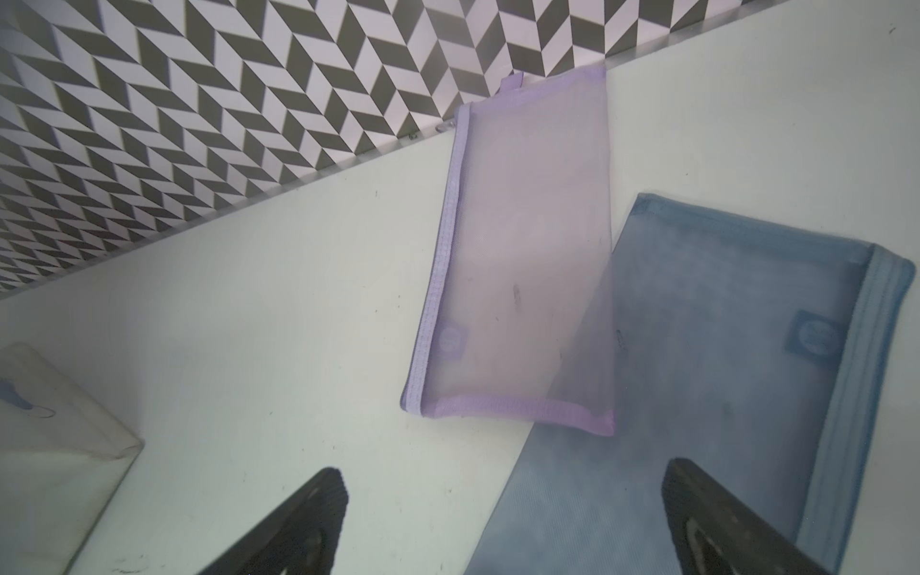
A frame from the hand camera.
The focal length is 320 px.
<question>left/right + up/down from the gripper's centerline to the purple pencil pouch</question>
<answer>Roughly 0.020 m right and 0.018 m up.</answer>
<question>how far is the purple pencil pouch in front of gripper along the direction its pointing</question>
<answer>Close to 0.133 m.</answer>
